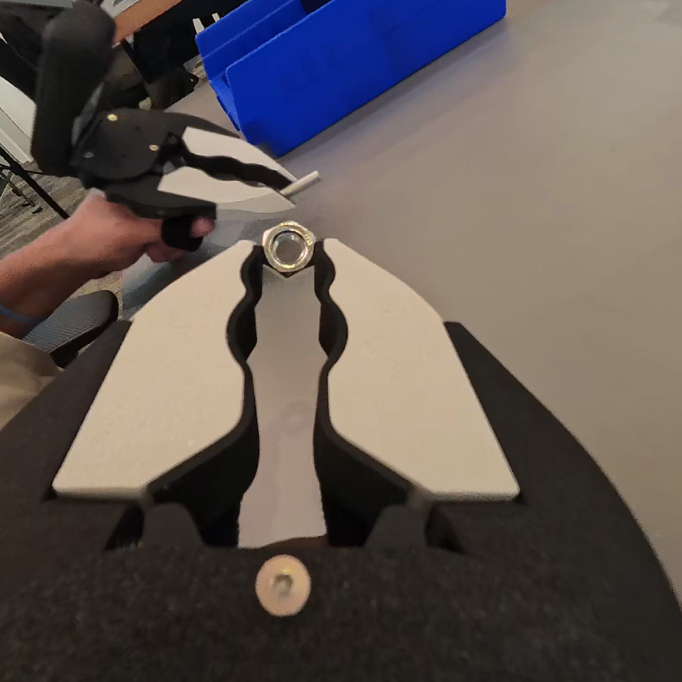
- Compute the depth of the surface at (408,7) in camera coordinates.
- 36.7 centimeters
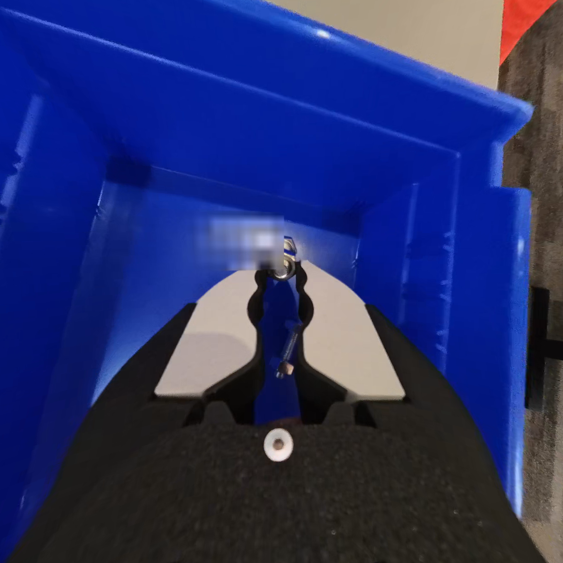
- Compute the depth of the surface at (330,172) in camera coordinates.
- 14.4 centimeters
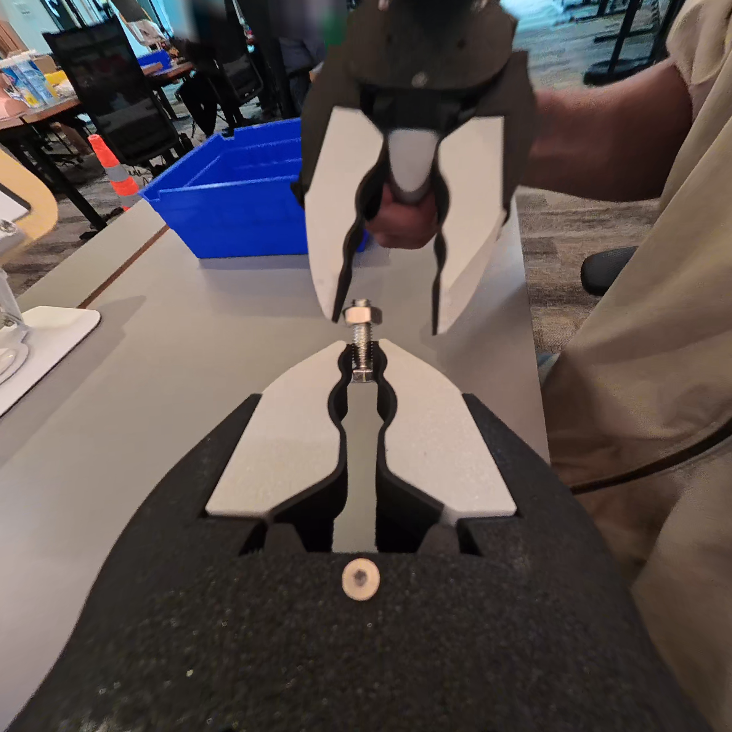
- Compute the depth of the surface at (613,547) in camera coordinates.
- 23.3 centimeters
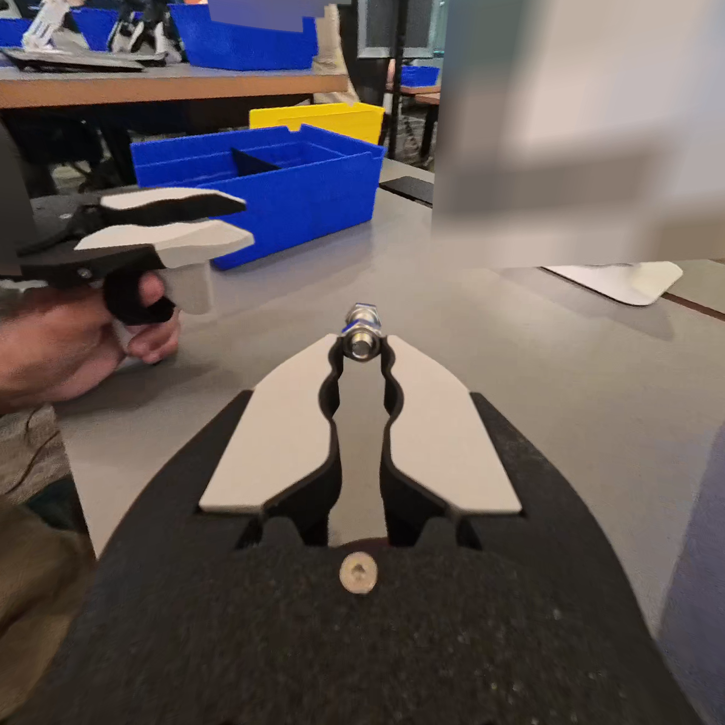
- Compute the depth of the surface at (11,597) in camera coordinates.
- 20.1 centimeters
